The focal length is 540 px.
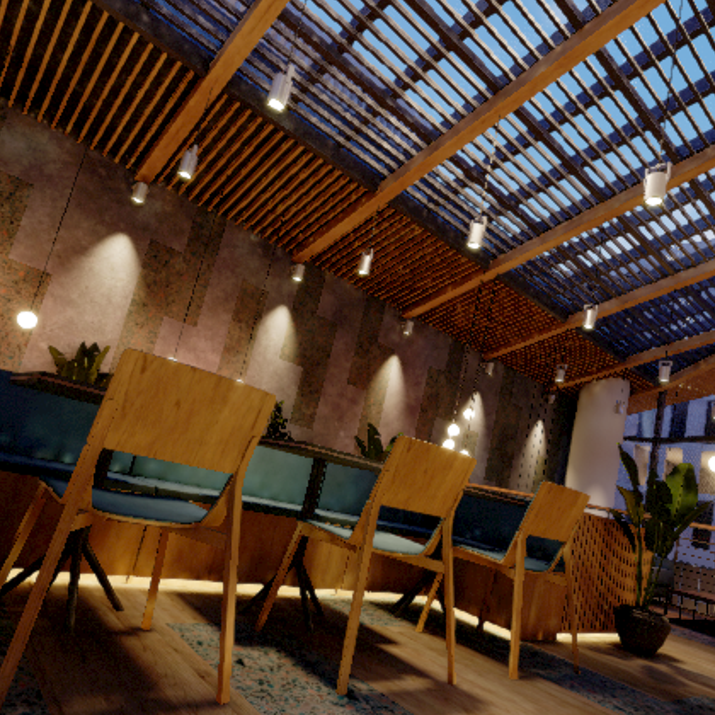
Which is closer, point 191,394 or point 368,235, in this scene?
point 191,394

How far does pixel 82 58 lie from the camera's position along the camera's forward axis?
640 cm

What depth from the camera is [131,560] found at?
2391mm

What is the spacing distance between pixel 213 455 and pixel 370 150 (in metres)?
6.76

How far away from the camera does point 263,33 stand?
19.5 ft

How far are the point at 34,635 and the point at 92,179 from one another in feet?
23.8

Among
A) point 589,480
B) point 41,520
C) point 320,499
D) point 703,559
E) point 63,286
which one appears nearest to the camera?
point 41,520

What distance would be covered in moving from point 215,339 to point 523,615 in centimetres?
660

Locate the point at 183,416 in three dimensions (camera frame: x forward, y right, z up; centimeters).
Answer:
(145, -46, -16)

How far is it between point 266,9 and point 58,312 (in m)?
4.43

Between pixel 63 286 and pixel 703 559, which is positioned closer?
pixel 63 286

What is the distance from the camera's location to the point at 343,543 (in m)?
2.13

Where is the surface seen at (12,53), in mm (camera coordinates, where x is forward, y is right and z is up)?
(6603, -3979, 3490)

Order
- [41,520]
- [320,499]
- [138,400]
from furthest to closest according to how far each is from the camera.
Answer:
[320,499]
[41,520]
[138,400]

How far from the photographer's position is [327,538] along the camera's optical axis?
2.16m

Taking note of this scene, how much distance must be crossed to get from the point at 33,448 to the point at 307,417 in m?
7.07

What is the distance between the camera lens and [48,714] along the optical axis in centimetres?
120

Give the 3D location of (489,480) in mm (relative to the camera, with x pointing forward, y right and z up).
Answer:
(12655, 3131, -2946)

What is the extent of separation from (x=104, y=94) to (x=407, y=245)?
15.5ft

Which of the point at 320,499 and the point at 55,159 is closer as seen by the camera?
the point at 320,499

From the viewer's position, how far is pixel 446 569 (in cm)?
210

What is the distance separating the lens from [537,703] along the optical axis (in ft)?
6.47

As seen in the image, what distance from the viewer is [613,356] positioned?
493 inches
